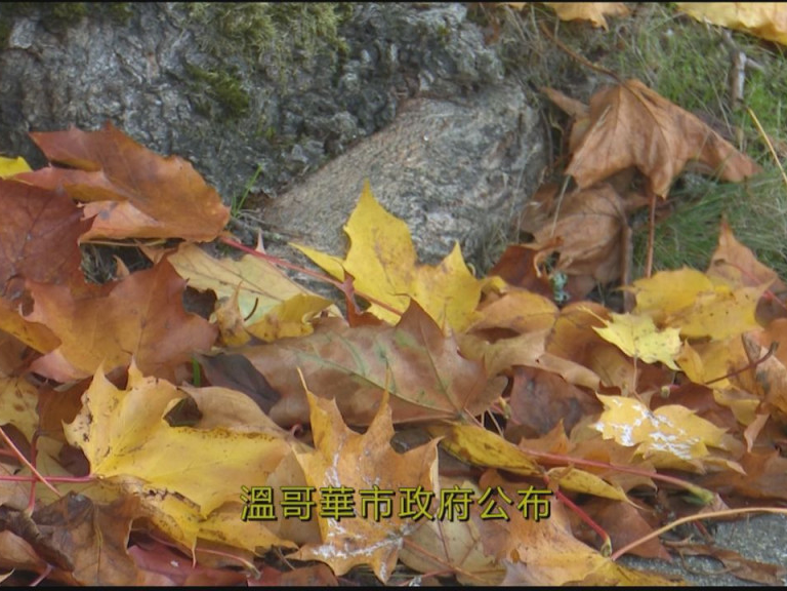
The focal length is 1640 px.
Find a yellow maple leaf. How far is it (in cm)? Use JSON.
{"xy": [175, 461], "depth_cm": 104.6}
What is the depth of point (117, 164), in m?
1.261
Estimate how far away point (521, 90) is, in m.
1.491
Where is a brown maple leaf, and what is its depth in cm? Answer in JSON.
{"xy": [129, 186], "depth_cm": 125.9}
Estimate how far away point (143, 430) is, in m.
1.051
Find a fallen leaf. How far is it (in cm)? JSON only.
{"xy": [377, 371], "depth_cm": 111.3}
